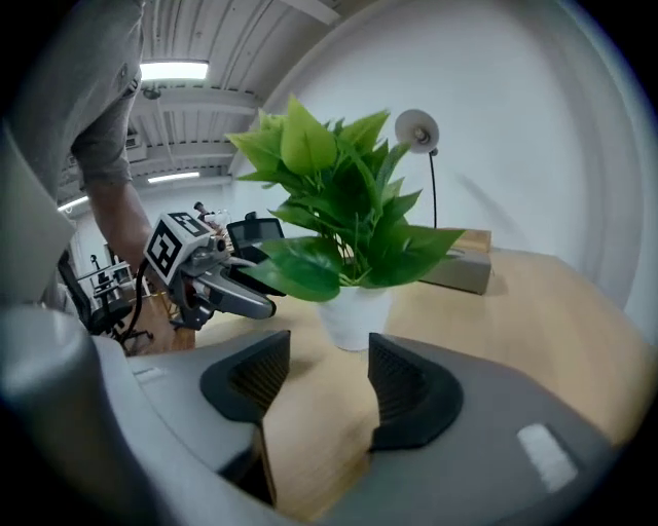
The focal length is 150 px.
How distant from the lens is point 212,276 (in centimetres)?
15.5

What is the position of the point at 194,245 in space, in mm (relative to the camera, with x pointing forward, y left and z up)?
(161, 172, 19)

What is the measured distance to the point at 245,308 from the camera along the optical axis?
147 millimetres

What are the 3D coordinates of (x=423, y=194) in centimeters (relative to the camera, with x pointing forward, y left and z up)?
(72.2, -49.8, 35.1)

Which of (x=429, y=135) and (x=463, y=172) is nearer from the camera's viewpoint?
(x=429, y=135)

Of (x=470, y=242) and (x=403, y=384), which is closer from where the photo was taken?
(x=403, y=384)

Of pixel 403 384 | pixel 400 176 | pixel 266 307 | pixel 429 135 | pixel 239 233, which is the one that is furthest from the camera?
pixel 239 233

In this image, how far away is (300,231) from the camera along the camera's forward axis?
1693mm

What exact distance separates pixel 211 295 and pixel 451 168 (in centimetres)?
97.4

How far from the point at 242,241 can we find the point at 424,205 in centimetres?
126.1

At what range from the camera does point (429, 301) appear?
0.257 meters

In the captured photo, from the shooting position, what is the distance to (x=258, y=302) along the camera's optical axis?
0.485ft

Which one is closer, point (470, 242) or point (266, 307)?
point (266, 307)

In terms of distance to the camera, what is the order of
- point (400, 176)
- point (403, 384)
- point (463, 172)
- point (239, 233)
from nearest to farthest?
1. point (403, 384)
2. point (463, 172)
3. point (400, 176)
4. point (239, 233)

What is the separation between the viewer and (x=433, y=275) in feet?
1.006

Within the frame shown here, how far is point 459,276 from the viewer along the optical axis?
0.261 metres

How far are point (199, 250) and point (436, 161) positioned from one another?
97.1cm

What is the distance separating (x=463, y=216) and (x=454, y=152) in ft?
1.042

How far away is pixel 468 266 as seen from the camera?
0.797ft

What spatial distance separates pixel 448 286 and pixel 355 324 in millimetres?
257

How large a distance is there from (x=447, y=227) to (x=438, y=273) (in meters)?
0.561

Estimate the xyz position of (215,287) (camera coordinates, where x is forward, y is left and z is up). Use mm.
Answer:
(145, 124, -29)

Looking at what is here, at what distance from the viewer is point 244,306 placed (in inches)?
5.79
